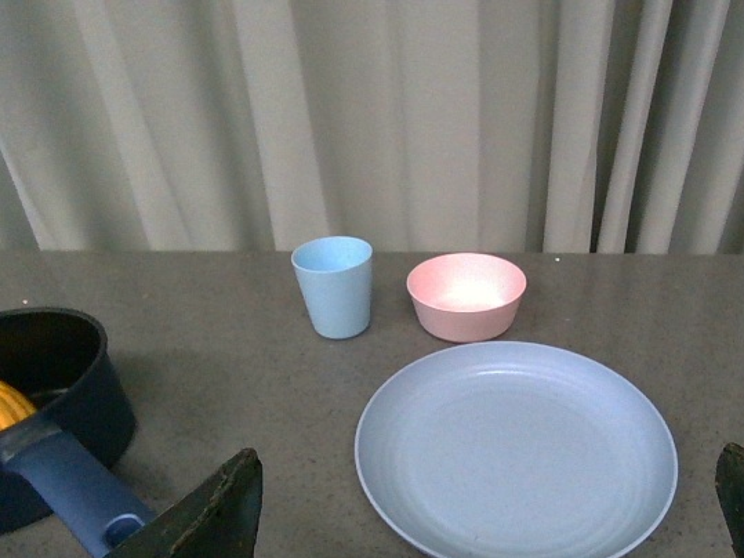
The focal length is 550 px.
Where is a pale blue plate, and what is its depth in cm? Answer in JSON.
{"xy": [514, 457], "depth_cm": 40.6}
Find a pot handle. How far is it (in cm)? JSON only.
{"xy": [62, 484], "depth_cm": 28.8}
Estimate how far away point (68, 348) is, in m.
0.46
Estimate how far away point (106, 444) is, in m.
0.40
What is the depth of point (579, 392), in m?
0.45
